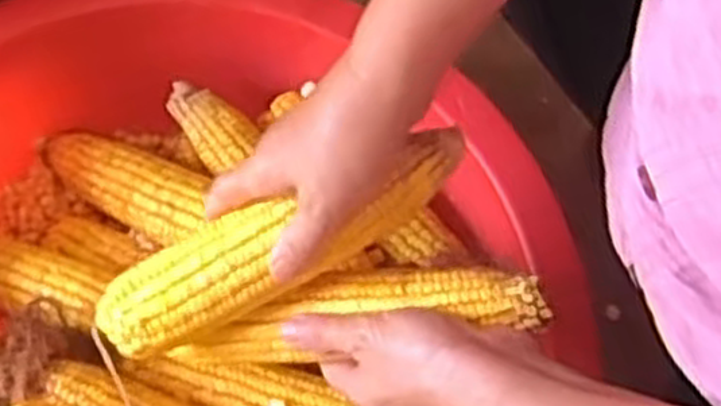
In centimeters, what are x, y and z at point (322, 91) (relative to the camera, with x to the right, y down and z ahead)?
(-1.8, -5.2, 46.4)

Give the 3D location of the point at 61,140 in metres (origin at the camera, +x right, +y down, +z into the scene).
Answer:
(-0.227, -0.047, 0.731)

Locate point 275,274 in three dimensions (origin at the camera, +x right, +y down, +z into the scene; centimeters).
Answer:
(-4.3, 3.5, 49.4)

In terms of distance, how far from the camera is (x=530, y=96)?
838 mm

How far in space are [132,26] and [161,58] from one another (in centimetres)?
3.8

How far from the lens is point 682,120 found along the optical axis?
0.321 m

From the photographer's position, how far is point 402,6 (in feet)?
1.399

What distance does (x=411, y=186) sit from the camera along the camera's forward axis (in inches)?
19.61

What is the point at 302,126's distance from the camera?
46.9 centimetres

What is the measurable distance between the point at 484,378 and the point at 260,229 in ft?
0.433

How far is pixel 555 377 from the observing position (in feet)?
1.488

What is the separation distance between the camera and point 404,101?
1.437 ft

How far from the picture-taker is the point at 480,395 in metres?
0.449

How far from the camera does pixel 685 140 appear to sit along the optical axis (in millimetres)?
318

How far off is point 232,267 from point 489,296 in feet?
0.421

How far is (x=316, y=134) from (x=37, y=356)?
25.4 centimetres
